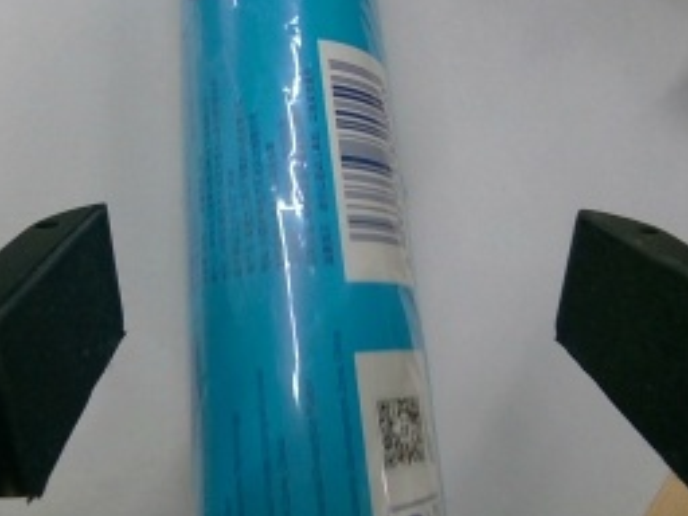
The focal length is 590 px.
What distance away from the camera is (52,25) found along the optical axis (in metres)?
0.199

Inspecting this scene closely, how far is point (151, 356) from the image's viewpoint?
17.6cm

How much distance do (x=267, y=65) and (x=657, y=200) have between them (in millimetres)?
143

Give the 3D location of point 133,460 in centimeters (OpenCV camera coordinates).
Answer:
(-6.3, 6.0, 16.9)

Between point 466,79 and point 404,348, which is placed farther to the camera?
point 466,79

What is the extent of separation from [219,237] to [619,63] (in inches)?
6.58

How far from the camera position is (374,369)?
4.98 inches

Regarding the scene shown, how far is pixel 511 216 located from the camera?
19.7cm

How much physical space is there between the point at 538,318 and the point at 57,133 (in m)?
0.170

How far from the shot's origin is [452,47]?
0.695ft

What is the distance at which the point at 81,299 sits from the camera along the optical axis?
8.6cm

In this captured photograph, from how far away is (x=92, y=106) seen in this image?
19.4 cm

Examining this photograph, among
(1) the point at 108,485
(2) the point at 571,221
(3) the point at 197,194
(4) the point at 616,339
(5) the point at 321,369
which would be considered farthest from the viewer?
(2) the point at 571,221

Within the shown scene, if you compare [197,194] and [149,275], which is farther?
[149,275]

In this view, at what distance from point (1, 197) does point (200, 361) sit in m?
0.102

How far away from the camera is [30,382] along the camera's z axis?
0.236 ft

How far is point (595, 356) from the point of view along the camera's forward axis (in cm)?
9.9

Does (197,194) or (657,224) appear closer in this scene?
(197,194)

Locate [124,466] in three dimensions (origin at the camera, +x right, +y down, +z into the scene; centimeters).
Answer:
(-6.5, 6.2, 16.8)

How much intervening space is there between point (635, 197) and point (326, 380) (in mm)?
138

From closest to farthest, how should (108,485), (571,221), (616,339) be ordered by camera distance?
(616,339) < (108,485) < (571,221)

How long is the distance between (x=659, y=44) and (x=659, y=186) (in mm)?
58

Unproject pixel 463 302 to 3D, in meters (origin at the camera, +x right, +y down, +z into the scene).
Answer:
(0.037, 0.014, 0.188)
